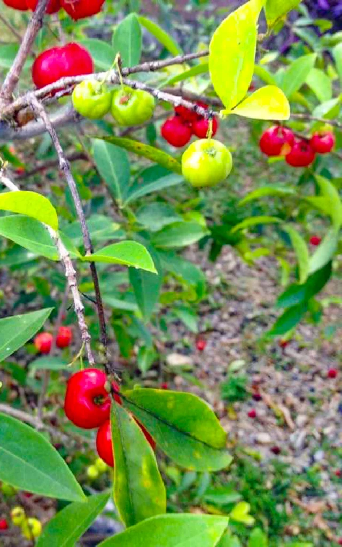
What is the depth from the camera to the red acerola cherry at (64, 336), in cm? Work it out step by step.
Opposite edges: (63, 326), (63, 348)
True size parallel to the image plane ≈ 2.4 cm
Apparent size = 348 − 326 = 22 px
Focal length ≈ 600 px
Depth = focal length × true size / apparent size = 600 × 2.4 / 22 = 65.5 cm
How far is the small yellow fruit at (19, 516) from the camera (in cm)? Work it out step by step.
Opposite edges: (18, 506), (18, 526)
True size parallel to the image plane ≈ 2.1 cm
Apparent size = 526 − 506 = 20 px
Depth = focal length × true size / apparent size = 600 × 2.1 / 20 = 63.0 cm
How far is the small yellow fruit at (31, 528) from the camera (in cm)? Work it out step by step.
Opposite edges: (31, 517), (31, 540)
True size parallel to the image plane ≈ 2.2 cm
Apparent size = 540 − 517 = 23 px
Depth = focal length × true size / apparent size = 600 × 2.2 / 23 = 57.4 cm
